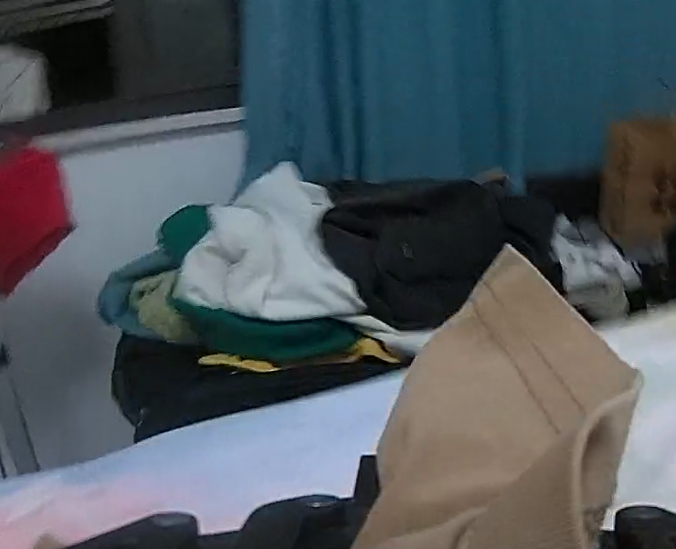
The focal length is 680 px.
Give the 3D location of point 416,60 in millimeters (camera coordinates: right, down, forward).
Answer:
(171, -488, 1487)

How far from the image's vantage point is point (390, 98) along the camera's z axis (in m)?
1.488

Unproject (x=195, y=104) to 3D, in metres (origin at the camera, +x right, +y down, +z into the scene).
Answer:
(-0.330, -0.389, 1.502)

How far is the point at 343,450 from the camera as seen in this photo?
393 mm

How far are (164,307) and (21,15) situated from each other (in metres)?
1.138

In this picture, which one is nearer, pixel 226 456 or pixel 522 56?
pixel 226 456

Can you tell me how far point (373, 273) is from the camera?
1.059m

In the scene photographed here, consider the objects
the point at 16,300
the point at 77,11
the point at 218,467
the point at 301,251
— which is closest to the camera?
the point at 218,467

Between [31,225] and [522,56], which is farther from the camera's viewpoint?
[522,56]

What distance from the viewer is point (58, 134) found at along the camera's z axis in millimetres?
1452

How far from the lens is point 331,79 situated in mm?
1447

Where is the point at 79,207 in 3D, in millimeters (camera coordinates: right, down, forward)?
(-585, -154, 1453)

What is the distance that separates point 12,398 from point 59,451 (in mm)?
635

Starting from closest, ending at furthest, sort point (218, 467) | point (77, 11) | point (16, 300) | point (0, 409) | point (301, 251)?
point (218, 467) → point (0, 409) → point (301, 251) → point (16, 300) → point (77, 11)

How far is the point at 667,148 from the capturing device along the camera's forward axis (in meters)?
1.373

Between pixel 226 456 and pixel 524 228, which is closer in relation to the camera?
pixel 226 456

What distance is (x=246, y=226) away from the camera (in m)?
1.106

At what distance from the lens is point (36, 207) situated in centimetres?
110.2

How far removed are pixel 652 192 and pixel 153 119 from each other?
1.135m

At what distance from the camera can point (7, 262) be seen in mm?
1079

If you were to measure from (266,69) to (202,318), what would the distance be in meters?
0.624

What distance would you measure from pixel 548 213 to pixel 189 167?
0.786 m

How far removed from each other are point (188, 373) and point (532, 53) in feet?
3.521
